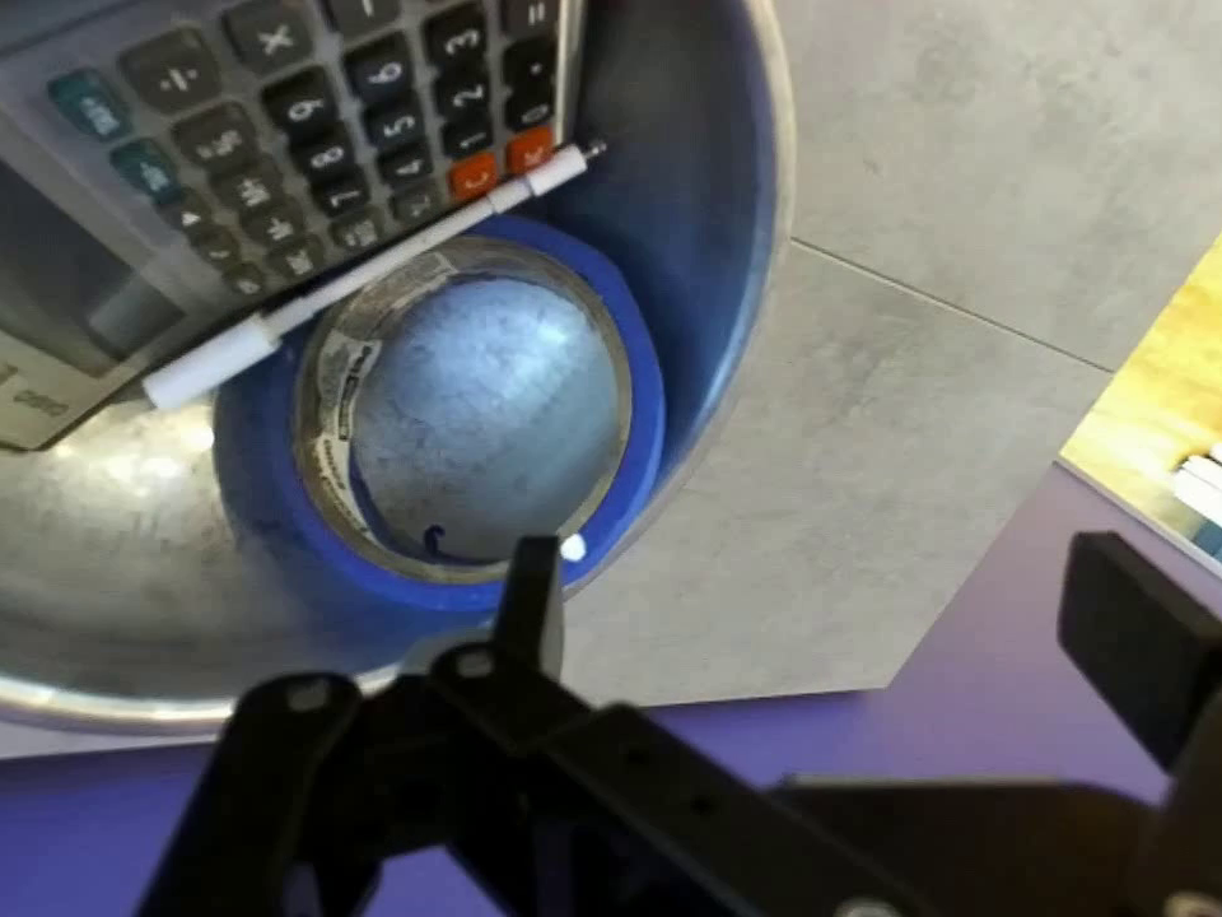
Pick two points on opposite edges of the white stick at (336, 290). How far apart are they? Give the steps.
Physical size ~ 11.4 cm
Edge pixels: (149, 400), (587, 144)
Apparent size = sqrt((587 - 149)**2 + (400 - 144)**2) = 507 px
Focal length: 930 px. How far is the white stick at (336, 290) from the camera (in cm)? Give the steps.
Distance = focal length * physical size / apparent size = 930 * 11.4 / 507 = 20.9 cm
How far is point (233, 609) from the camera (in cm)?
22.3
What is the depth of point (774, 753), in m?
0.471
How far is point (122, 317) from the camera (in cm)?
17.8
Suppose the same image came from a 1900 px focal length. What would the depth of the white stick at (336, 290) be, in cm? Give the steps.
Distance = focal length * physical size / apparent size = 1900 * 11.4 / 507 = 42.7 cm
